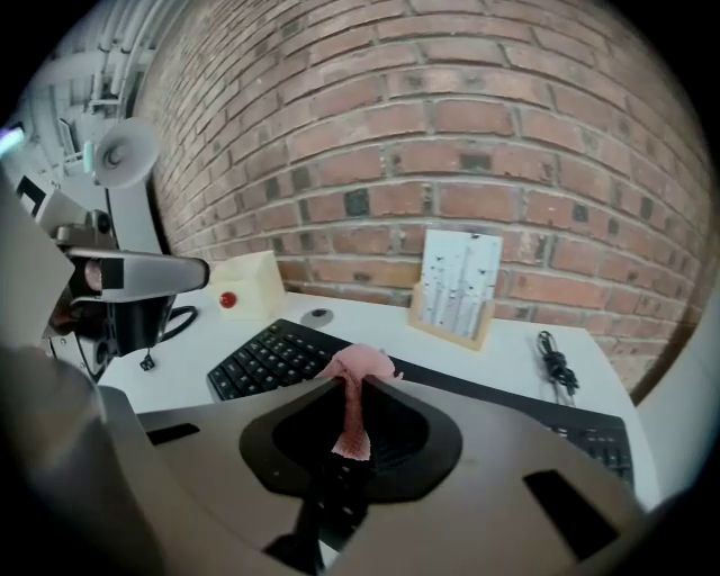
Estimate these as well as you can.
(1) the depth at the pink cloth near (358, 371)?
[A] 1.4 in
[B] 4.1 in
[C] 2.4 in
Solution: B
(2) What's the distance to point (403, 259) from the camera position?
[A] 10.4 in
[B] 16.0 in
Solution: A
(3) In this picture, how far from the camera is point (257, 345)?
[A] 7.7 in
[B] 17.0 in
Solution: A
(4) How far is point (315, 338) from the pink cloth near (358, 371)?
[A] 4.4 in
[B] 8.2 in
[C] 28.1 in
[D] 15.2 in
Solution: A
(5) Which has the lower depth value, point (321, 195) or point (402, 168)?
[A] point (402, 168)
[B] point (321, 195)
Solution: A
(6) point (341, 322) vs point (441, 226), which is further away
[A] point (341, 322)
[B] point (441, 226)
Solution: A
